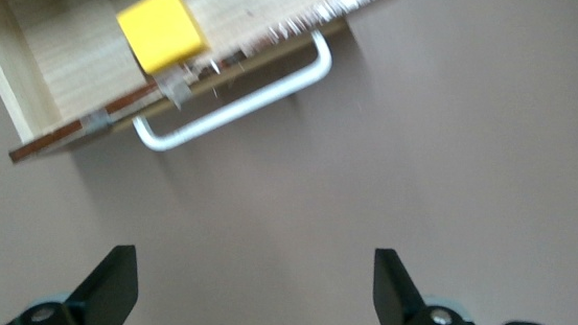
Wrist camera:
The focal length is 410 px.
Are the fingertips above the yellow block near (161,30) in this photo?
No.
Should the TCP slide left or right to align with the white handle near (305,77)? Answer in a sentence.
From the hand's current position, the white handle near (305,77) is to the right.
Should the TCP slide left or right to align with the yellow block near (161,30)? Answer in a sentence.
From the hand's current position, the yellow block near (161,30) is to the left.
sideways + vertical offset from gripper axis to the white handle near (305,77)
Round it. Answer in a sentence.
The sideways and vertical offset from the gripper's axis to the white handle near (305,77) is 1 in to the right and 3 in up.
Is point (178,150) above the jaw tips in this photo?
Yes.
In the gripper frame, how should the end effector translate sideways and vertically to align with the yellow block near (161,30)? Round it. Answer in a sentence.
In gripper coordinates, pointing the fingers straight at the yellow block near (161,30) calls for a shift of 3 in to the left and 4 in up.
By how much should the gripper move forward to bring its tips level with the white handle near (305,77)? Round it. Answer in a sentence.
The white handle near (305,77) lies ahead of the gripper tips, along the gripper axis, by 7 in.
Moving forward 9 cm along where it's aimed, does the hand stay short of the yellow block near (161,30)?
Yes.
